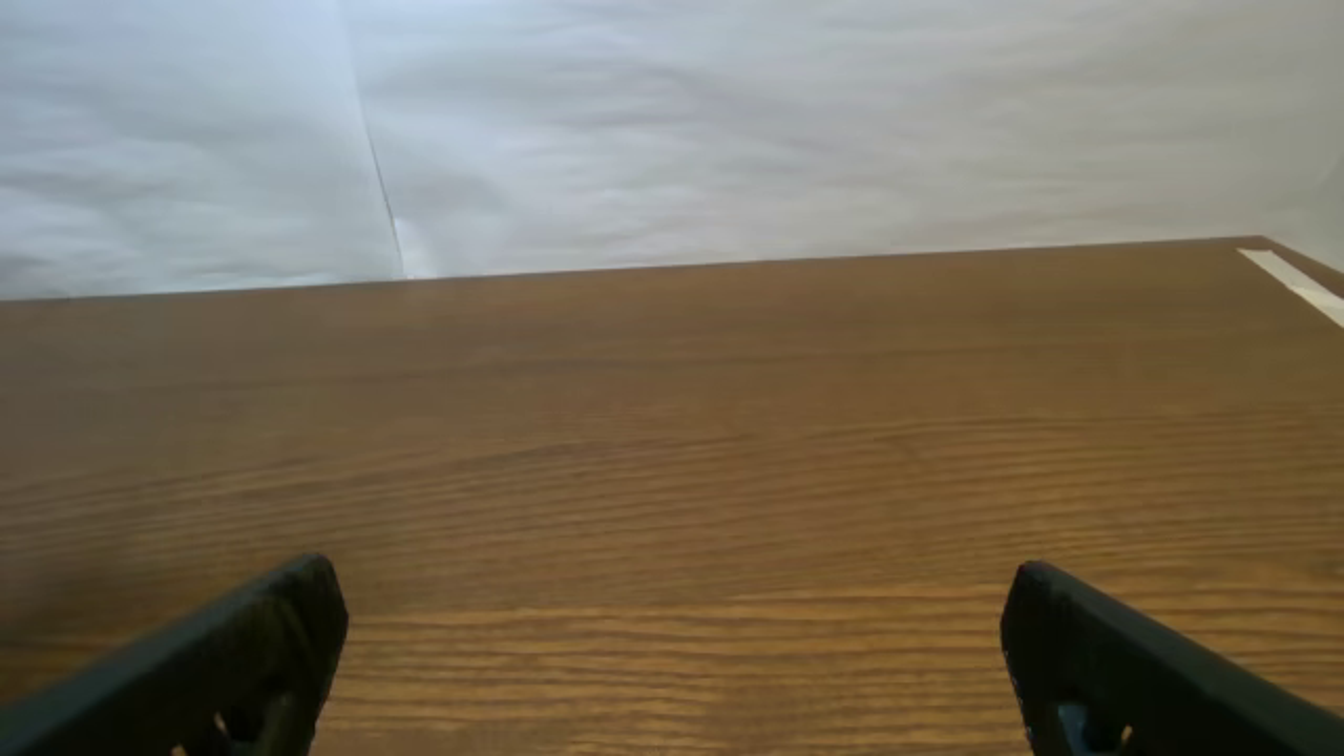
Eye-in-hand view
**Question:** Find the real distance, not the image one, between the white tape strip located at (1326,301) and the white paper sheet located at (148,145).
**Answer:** 961 millimetres

